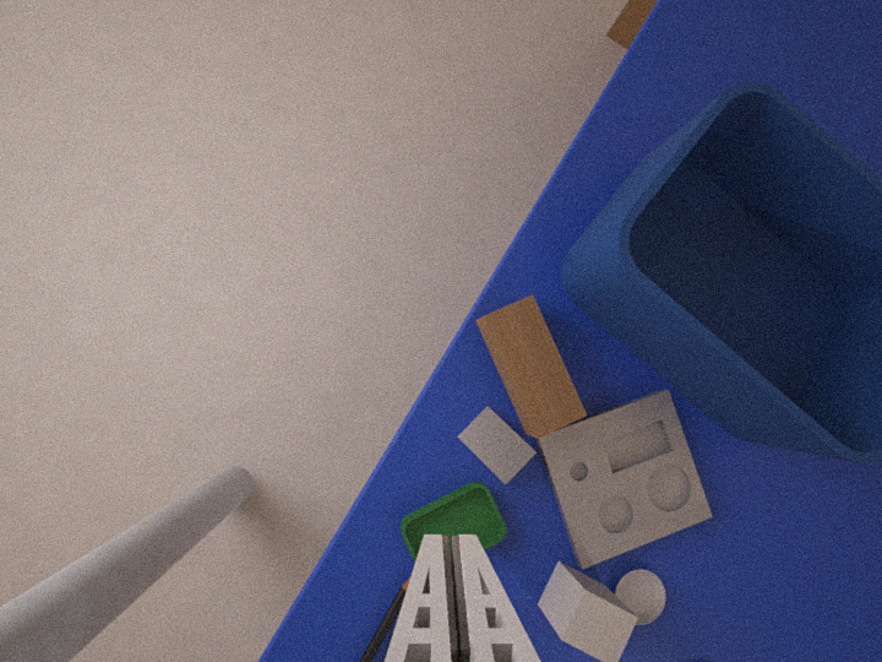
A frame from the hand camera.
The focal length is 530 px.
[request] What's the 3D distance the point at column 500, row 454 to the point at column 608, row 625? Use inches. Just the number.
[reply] 6.7
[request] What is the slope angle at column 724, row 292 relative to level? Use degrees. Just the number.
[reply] 0
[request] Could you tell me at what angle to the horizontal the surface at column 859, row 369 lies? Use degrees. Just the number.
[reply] 90
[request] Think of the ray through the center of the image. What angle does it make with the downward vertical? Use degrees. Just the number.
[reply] 8
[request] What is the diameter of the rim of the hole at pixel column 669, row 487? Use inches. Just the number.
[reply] 1.8
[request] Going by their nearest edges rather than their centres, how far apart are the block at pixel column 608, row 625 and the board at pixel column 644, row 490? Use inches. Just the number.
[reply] 0.2
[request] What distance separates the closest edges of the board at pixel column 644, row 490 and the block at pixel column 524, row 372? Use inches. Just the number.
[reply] 0.2
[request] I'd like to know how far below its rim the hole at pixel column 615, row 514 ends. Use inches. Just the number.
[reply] 0.2
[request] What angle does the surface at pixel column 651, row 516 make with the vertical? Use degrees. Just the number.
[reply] 90
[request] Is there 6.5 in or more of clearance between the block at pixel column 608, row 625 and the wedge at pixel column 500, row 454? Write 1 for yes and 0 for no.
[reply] 0
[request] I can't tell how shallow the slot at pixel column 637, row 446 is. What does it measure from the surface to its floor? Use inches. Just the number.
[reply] 0.4
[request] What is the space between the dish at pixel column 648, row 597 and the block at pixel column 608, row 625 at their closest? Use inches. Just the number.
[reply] 0.3
